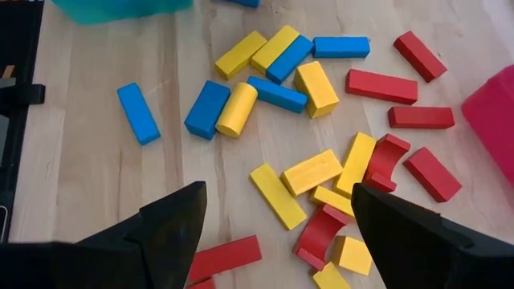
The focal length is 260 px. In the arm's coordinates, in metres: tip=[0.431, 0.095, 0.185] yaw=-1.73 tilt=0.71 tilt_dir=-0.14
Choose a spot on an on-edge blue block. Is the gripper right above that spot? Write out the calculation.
On-edge blue block: at (284, 97)
Where the gripper would land: (269, 221)
Offset right in the picture ~ 0.019 m
Offset up in the picture ~ 0.142 m
Picture right, in the arm's axes = (cos(yaw), sin(yaw)) = (cos(-1.73), sin(-1.73)) = (-0.159, -0.987)
Picture up, in the arm's axes = (-sin(yaw), cos(yaw)) = (0.987, -0.159)
Move = offset right * picture right + offset up * picture up = 0.019 * (-0.159, -0.987) + 0.142 * (0.987, -0.159) = (0.137, -0.041) m
Target = tip + move = (0.431, 0.095) + (0.137, -0.041) = (0.568, 0.054) m
Length of the move = sqrt(0.137**2 + (-0.041)**2) = 0.143 m
Lined up (within 0.02 m)? 0.143 >= 0.02, so no
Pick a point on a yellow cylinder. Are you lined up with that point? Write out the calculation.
Yellow cylinder: at (236, 111)
Where the gripper would land: (269, 221)
Offset right in the picture ~ -0.037 m
Offset up in the picture ~ 0.120 m
Picture right, in the arm's axes = (cos(yaw), sin(yaw)) = (cos(-1.73), sin(-1.73)) = (-0.159, -0.987)
Picture up, in the arm's axes = (-sin(yaw), cos(yaw)) = (0.987, -0.159)
Move = offset right * picture right + offset up * picture up = -0.037 * (-0.159, -0.987) + 0.120 * (0.987, -0.159) = (0.124, 0.017) m
Target = tip + move = (0.431, 0.095) + (0.124, 0.017) = (0.555, 0.112) m
Length of the move = sqrt(0.124**2 + 0.017**2) = 0.125 m
Lined up (within 0.02 m)? 0.125 >= 0.02, so no
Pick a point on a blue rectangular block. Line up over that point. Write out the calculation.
Blue rectangular block: at (345, 46)
Where the gripper would land: (269, 221)
Offset right in the picture ~ 0.106 m
Offset up in the picture ~ 0.227 m
Picture right, in the arm's axes = (cos(yaw), sin(yaw)) = (cos(-1.73), sin(-1.73)) = (-0.159, -0.987)
Picture up, in the arm's axes = (-sin(yaw), cos(yaw)) = (0.987, -0.159)
Move = offset right * picture right + offset up * picture up = 0.106 * (-0.159, -0.987) + 0.227 * (0.987, -0.159) = (0.207, -0.141) m
Target = tip + move = (0.431, 0.095) + (0.207, -0.141) = (0.638, -0.046) m
Length of the move = sqrt(0.207**2 + (-0.141)**2) = 0.250 m
Lined up before moving (within 0.02 m)? 0.250 >= 0.02, so no
